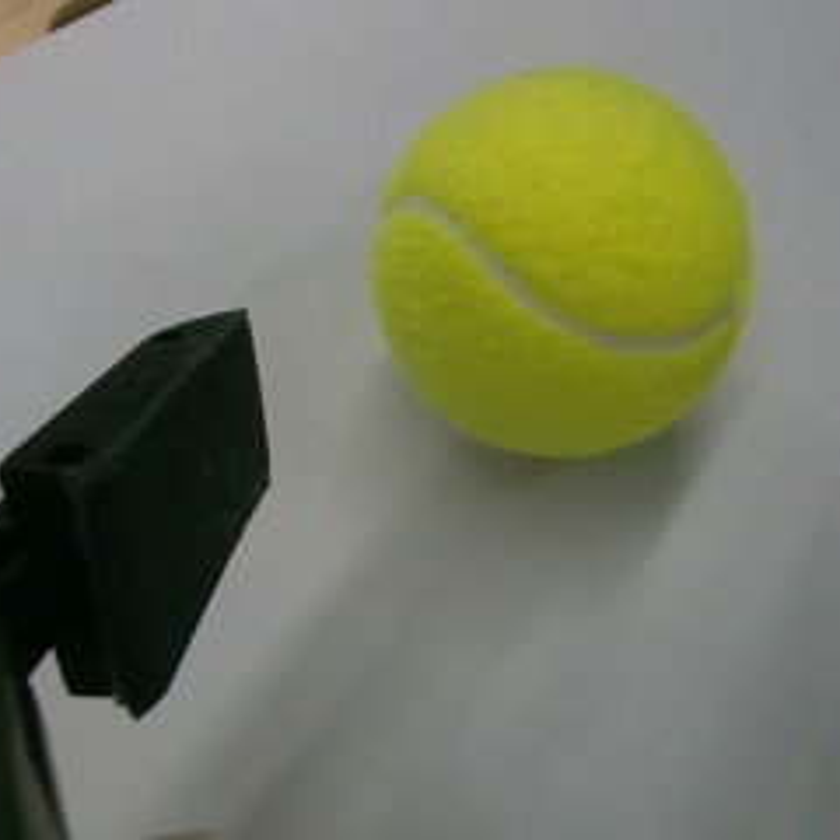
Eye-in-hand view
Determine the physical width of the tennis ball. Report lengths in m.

0.060 m.

